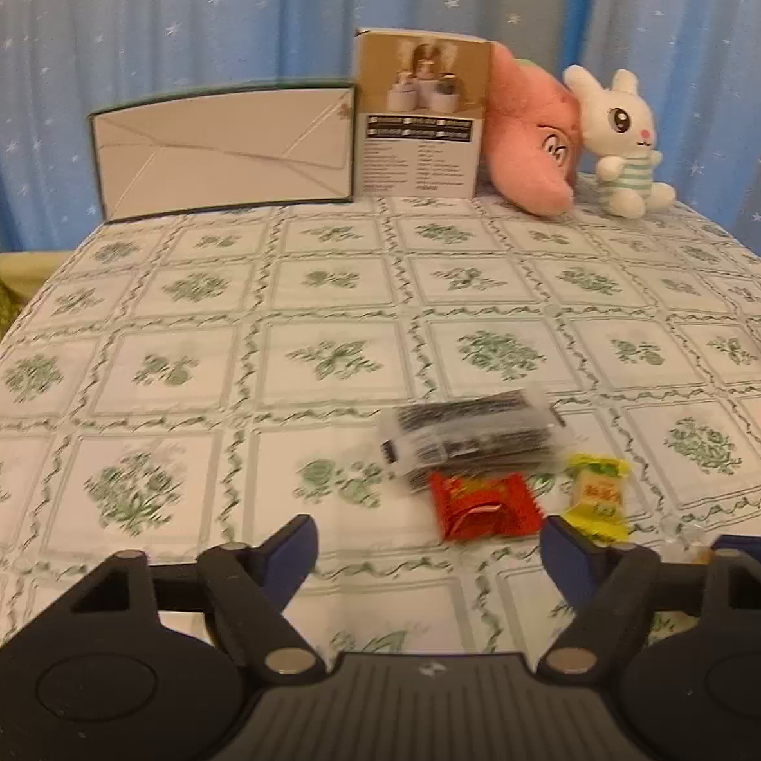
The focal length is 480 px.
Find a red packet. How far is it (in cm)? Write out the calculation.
Pixel: (482, 514)
Opposite edges: (484, 538), (485, 479)
Size in the image = sqrt((485 - 484)^2 + (538 - 479)^2) = 59 px
Physical size ≈ 2.5 cm
Depth = focal length * physical size / size in the image = 480 * 2.5 / 59 = 20.3 cm
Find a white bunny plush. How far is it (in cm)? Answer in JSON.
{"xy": [621, 141], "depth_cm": 44.8}
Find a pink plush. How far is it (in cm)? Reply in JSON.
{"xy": [527, 148], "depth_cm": 45.6}
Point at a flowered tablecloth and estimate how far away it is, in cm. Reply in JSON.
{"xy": [186, 359], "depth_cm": 25.7}
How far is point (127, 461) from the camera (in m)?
0.200
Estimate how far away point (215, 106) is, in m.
0.355
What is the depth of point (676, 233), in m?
0.512
